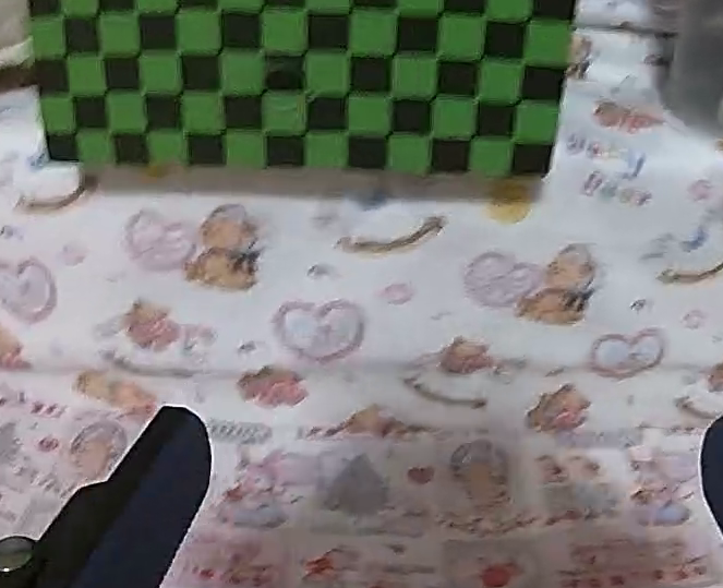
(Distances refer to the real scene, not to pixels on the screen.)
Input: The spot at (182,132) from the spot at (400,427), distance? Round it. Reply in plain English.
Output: Roughly 17 centimetres in a straight line.
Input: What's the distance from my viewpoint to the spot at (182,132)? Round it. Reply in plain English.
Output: 20 centimetres or so.
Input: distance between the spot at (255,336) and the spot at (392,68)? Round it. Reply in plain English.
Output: Roughly 13 centimetres.
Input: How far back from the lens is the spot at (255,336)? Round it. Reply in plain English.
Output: About 27 centimetres from the camera.
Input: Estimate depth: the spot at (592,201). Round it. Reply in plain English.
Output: It's 24 centimetres away.
